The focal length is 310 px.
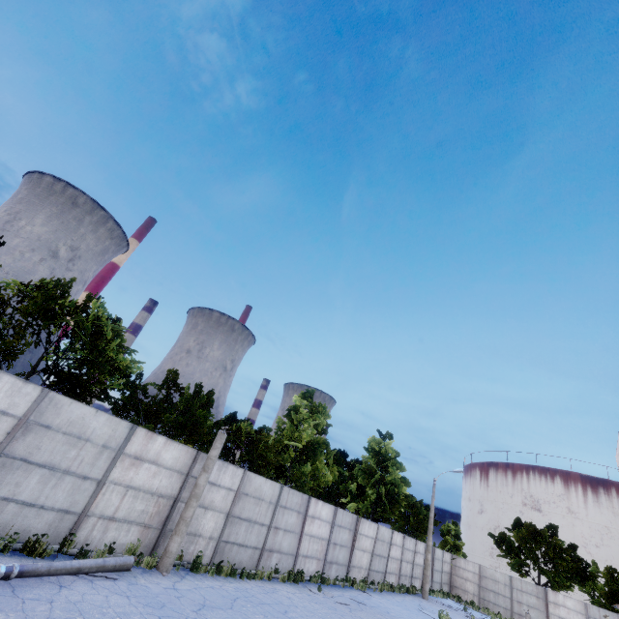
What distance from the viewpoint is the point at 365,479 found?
29.6m

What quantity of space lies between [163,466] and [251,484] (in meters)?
4.78

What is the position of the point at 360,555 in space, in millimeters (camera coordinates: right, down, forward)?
(3461, 16776, 21094)

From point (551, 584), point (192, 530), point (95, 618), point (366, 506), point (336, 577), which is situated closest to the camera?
point (95, 618)

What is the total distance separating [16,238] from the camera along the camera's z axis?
60.0 meters

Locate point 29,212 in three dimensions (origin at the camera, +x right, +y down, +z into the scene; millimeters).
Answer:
(-56967, -19776, 62969)

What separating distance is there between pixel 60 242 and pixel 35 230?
4.32m

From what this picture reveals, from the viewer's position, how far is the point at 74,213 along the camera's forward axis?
67.0 meters

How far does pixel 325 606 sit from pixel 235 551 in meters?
4.46

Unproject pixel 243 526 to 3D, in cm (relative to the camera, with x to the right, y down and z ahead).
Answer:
(-305, 999, 1423)

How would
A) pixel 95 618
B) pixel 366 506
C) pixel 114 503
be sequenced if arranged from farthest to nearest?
pixel 366 506
pixel 114 503
pixel 95 618

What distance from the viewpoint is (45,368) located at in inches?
521

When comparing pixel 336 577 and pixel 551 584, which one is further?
pixel 551 584

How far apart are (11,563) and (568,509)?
108m

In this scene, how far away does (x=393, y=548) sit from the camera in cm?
2497

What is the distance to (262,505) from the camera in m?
15.2

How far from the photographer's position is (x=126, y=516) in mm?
10648

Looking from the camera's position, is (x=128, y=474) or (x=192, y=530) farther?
(x=192, y=530)

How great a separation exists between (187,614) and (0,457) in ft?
21.6

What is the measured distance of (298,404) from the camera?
2392 centimetres

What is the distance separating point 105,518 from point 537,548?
42.9 m

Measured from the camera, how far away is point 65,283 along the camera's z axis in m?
14.4

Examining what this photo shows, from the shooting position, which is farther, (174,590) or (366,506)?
(366,506)
